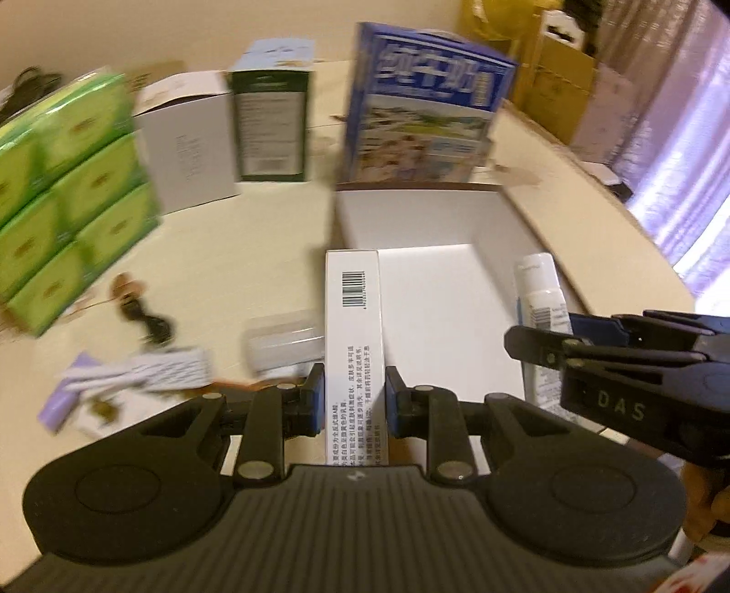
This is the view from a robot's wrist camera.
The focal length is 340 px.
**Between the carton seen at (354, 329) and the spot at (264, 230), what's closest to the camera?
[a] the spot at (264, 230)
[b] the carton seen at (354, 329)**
b

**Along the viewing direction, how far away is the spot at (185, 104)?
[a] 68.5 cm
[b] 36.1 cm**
b

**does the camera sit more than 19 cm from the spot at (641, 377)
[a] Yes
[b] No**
b

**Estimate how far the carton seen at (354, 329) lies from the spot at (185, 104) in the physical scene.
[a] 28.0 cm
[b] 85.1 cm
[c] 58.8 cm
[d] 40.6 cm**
d

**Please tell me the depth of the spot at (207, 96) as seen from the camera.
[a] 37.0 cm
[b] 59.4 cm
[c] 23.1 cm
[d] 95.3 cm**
a

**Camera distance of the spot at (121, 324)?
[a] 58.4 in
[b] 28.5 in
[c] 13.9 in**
c

